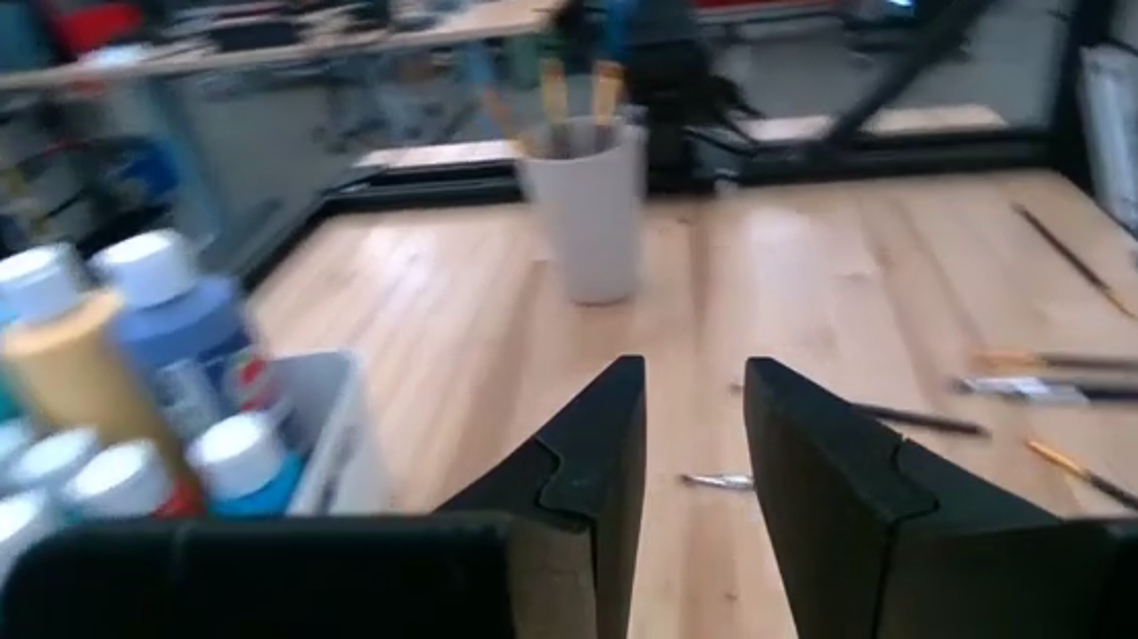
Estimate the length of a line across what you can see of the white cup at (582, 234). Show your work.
Actual size ≈ 13.3 cm
Edge pixels: (582, 119), (582, 302)
Size in the image = 302 − 119 = 183 px
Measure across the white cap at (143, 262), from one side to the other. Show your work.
Actual size ≈ 2.9 cm
Edge pixels: (133, 239), (160, 303)
Size in the image = √((160 − 133)² + (303 − 239)²) = 69 px
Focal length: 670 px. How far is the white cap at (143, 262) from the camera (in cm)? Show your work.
Distance from the camera = focal length × actual size ÷ size in the image = 670 × 2.9 ÷ 69 = 28.2 cm
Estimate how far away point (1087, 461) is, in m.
0.332
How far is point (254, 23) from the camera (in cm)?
193.0
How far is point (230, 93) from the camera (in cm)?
439.3
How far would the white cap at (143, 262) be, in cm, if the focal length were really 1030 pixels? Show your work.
Distance from the camera = focal length × actual size ÷ size in the image = 1030 × 2.9 ÷ 69 = 43.3 cm
